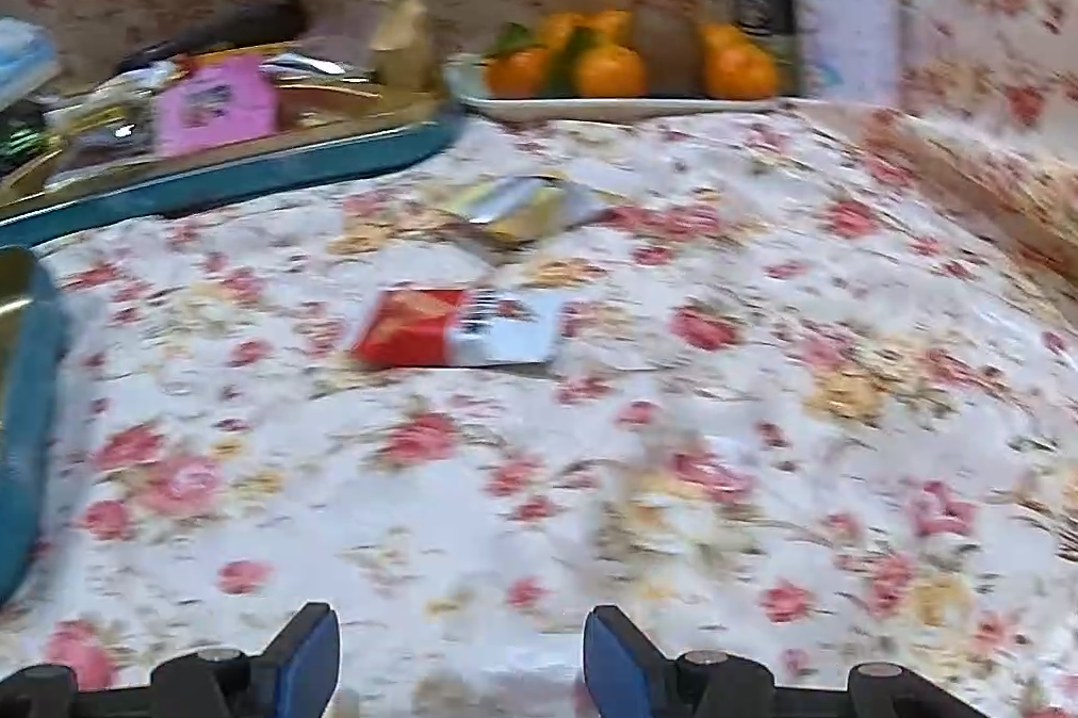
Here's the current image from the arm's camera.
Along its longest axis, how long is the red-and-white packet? The longest measurement of the red-and-white packet is around 72 millimetres.
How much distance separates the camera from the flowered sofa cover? The flowered sofa cover is at a depth of 242 millimetres.
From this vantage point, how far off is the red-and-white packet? In camera coordinates, the red-and-white packet has a depth of 278 millimetres.
